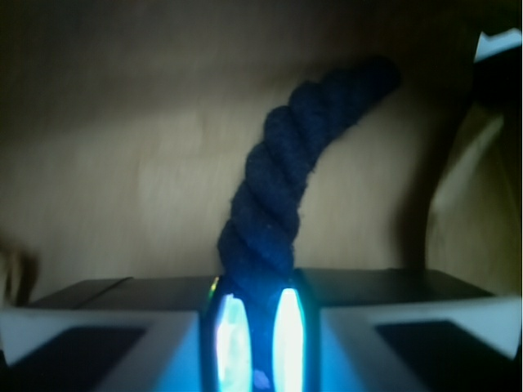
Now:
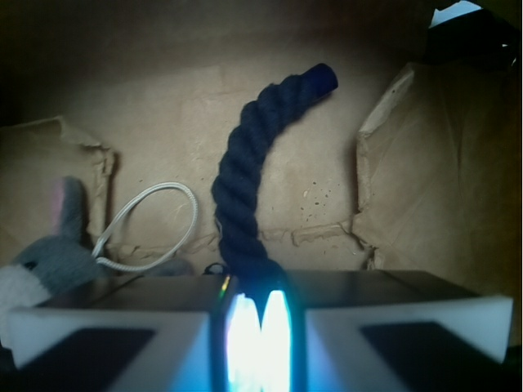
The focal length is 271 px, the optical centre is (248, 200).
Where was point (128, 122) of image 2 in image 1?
[49, 205]
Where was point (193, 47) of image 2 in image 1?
[155, 82]
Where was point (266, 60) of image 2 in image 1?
[269, 99]
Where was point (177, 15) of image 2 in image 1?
[128, 31]
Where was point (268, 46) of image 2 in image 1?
[270, 79]
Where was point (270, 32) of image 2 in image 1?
[272, 59]
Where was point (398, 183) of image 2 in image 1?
[465, 267]
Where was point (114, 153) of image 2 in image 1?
[26, 261]
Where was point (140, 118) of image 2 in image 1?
[68, 197]
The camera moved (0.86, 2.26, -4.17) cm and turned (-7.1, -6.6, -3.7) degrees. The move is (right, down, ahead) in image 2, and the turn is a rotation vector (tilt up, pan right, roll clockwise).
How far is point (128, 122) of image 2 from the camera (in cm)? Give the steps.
In image 1: (49, 205)
Lens distortion: too large to triangulate
Depth: about 11.0 cm
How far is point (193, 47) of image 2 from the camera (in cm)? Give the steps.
In image 1: (155, 82)
Lens distortion: small
Without the rotation = (155, 82) rotated by (7.1, 6.6, 3.7) degrees = (193, 39)
Parallax in y = 39 - 47 = -8 px, too small to triangulate
Depth: about 10.7 cm
